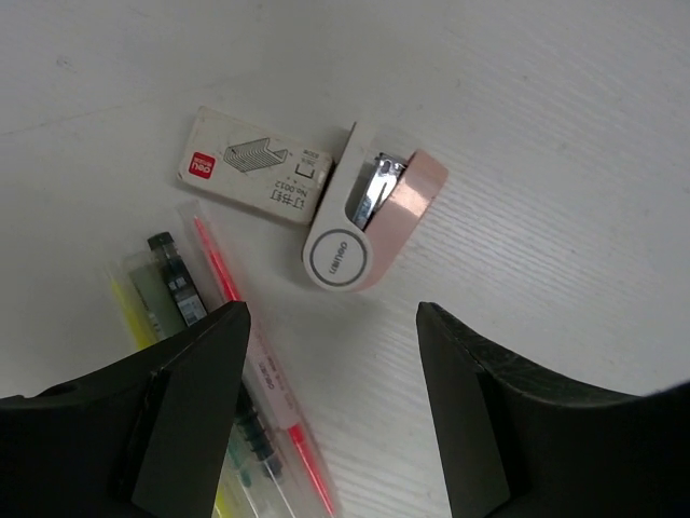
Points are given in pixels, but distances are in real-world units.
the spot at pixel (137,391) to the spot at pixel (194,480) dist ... 1.5 in
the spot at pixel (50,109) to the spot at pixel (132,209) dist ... 2.0 in
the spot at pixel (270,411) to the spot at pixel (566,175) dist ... 6.5 in
